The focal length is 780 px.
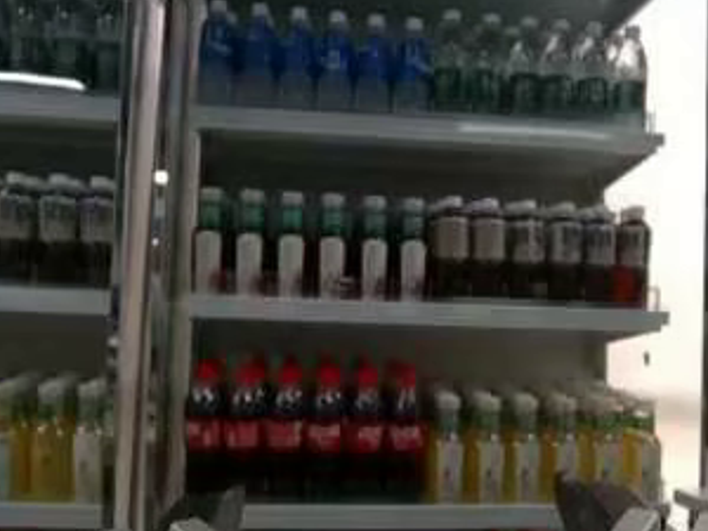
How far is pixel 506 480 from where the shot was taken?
4.431 ft

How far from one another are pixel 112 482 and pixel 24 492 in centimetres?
21.6

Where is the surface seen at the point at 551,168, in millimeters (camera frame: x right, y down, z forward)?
(412, -199, 1635)

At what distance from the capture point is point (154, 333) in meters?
1.249

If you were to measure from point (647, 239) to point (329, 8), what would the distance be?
0.844 meters

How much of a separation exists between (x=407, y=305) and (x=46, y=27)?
79.3 cm

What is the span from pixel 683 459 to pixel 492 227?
830mm

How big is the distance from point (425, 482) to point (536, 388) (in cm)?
34.4

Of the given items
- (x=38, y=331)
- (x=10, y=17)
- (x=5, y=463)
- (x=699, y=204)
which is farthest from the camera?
(x=699, y=204)

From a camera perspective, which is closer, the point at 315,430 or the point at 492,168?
the point at 315,430

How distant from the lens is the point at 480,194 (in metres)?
1.736

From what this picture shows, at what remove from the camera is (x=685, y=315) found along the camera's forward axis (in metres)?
1.849

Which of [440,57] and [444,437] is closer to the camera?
[444,437]

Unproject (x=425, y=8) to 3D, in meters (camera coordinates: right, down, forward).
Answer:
(0.159, -0.555, 1.747)

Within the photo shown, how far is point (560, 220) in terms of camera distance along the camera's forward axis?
143.4 cm

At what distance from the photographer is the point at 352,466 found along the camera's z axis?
1.344 m

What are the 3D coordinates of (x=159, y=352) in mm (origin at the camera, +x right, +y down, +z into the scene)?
(-313, 143, 1269)

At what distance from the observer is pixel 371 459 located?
4.406ft

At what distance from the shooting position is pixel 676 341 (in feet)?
5.948

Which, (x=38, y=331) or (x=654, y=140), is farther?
(x=38, y=331)

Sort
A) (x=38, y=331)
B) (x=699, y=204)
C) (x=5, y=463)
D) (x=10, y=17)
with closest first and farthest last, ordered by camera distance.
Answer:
(x=5, y=463)
(x=10, y=17)
(x=38, y=331)
(x=699, y=204)

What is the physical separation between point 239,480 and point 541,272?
65.8 cm

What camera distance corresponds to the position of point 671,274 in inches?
73.69
